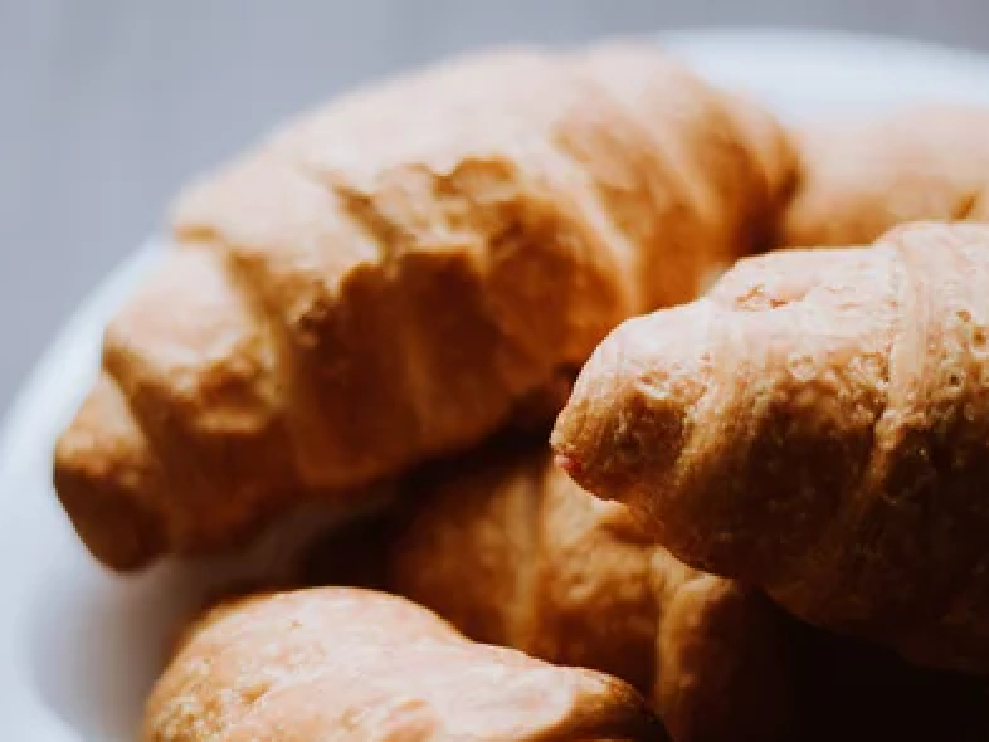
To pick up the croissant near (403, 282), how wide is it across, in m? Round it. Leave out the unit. 0.05
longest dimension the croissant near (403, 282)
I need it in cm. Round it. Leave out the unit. 12
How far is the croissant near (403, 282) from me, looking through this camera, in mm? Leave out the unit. 429
